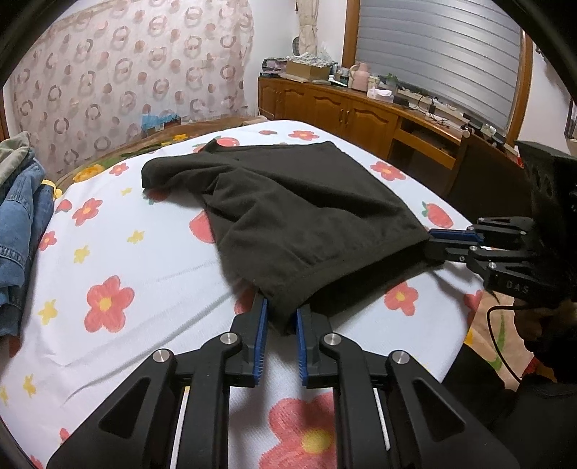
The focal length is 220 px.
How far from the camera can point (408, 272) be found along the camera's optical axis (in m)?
0.171

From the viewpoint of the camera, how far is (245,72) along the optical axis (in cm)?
158.3

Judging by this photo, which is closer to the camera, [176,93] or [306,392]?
[306,392]

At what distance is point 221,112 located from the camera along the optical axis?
1685 millimetres

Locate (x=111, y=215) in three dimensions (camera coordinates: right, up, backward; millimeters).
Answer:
(-198, 33, -200)

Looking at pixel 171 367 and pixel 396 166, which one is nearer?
pixel 171 367

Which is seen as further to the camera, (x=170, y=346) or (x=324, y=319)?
(x=170, y=346)

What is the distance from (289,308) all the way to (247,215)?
77mm

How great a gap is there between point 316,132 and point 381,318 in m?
0.352

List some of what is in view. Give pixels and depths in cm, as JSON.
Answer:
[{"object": "flowered bed sheet", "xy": [127, 253], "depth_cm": 16.6}, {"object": "wooden cabinet", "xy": [342, 112], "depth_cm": 123.8}]

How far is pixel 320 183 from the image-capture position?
199mm

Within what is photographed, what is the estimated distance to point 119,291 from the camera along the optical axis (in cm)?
14.0

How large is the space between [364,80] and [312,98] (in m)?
0.417

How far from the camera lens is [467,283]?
16.5 centimetres

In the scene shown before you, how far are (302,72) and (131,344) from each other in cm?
186.5

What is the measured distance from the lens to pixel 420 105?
108.4 centimetres

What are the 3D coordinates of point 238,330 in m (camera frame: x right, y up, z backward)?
(-0.019, -0.035, -0.087)

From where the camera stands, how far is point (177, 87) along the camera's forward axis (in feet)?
4.413
